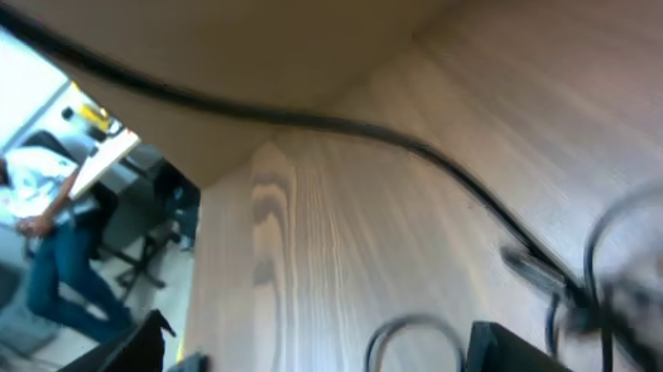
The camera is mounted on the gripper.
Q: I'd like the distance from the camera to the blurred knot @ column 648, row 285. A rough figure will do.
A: 30 cm
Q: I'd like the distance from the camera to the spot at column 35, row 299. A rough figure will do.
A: 197 cm
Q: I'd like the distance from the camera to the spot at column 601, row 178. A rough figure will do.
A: 37 cm
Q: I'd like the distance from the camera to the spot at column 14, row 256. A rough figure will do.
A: 271 cm
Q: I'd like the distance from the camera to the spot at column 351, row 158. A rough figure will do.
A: 61 cm
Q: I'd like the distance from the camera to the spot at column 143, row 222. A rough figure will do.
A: 258 cm
